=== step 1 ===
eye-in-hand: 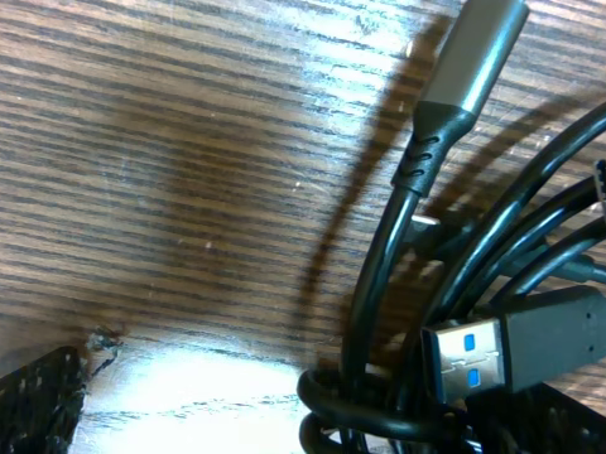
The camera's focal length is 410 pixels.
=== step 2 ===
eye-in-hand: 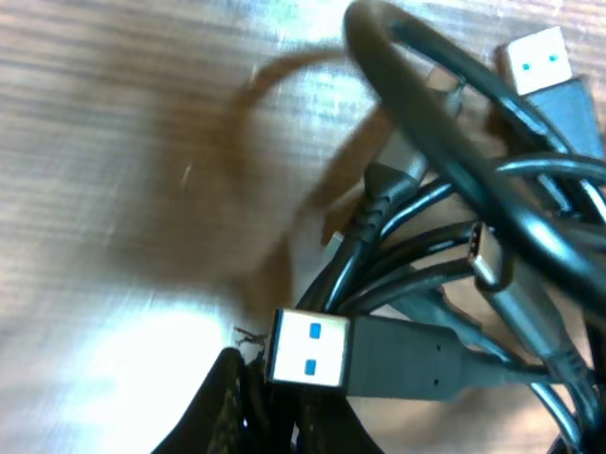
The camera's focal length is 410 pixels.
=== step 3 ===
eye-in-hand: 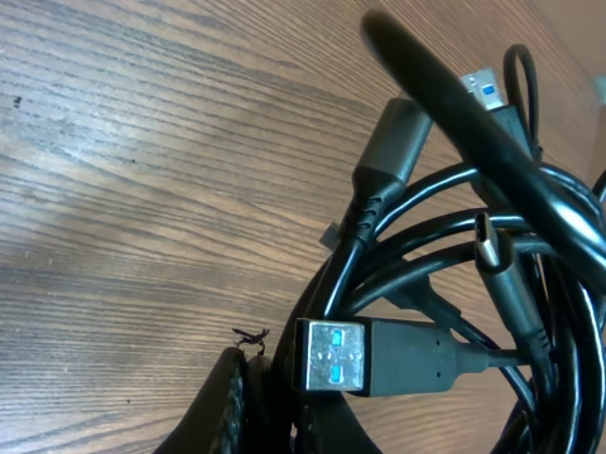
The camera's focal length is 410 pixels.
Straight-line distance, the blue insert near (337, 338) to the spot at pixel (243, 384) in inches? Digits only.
0.8

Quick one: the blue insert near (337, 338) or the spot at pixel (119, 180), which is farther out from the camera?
spot at pixel (119, 180)

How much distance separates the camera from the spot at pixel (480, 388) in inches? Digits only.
23.4

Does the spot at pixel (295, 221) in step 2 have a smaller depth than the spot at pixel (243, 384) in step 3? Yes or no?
No.

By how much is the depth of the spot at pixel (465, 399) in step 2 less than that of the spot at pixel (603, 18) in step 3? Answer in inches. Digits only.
18.1

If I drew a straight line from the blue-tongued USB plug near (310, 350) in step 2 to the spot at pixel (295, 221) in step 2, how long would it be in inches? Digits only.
1.6

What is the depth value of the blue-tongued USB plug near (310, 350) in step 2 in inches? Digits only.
2.8

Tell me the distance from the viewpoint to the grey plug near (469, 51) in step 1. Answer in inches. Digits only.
2.9

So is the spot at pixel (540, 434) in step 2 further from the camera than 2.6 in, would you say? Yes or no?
Yes.

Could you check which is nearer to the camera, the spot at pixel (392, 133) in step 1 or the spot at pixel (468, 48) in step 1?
spot at pixel (468, 48) in step 1

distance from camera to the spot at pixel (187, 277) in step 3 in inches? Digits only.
11.5

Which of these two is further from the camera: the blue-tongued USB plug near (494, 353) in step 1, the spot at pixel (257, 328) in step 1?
spot at pixel (257, 328) in step 1

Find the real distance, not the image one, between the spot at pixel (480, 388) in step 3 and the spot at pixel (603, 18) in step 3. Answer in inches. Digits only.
21.6

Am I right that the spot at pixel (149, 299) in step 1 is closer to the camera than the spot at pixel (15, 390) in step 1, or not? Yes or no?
No.

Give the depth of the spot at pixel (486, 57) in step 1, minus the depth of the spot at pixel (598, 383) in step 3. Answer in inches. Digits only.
-1.8

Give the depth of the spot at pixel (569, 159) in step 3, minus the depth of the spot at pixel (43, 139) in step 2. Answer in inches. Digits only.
24.9

